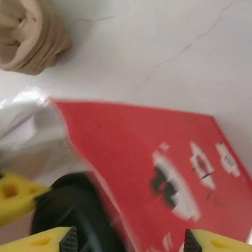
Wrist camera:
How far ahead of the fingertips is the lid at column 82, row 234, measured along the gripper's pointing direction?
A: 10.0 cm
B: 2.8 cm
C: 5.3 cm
C
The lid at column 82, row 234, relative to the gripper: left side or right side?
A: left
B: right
A
